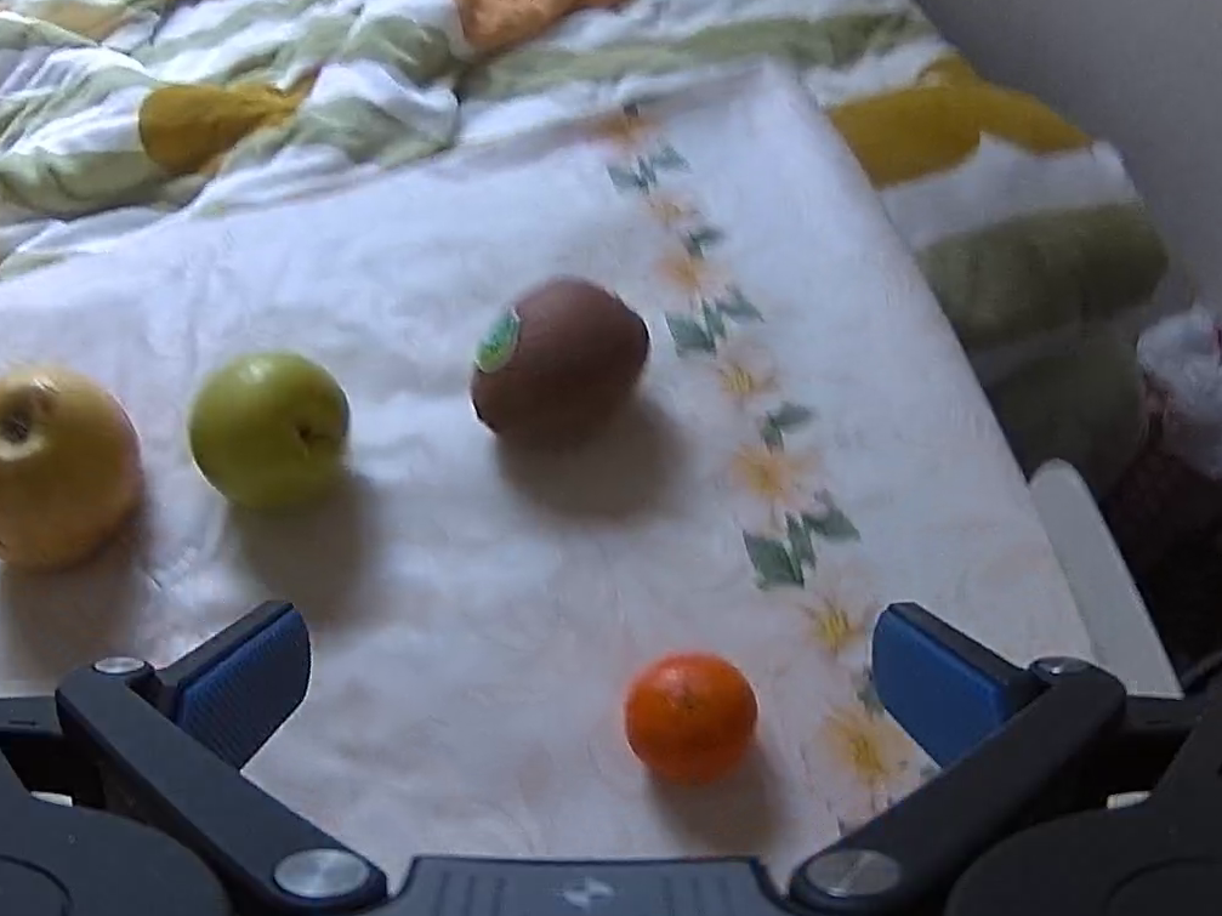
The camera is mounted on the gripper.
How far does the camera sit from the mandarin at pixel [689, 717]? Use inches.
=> 8.6 in
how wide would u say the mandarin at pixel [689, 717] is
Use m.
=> 0.035 m
